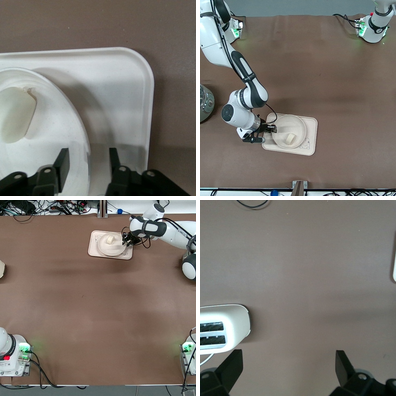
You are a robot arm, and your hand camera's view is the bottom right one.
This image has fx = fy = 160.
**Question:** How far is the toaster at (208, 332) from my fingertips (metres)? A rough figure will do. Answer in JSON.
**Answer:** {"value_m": 0.44}

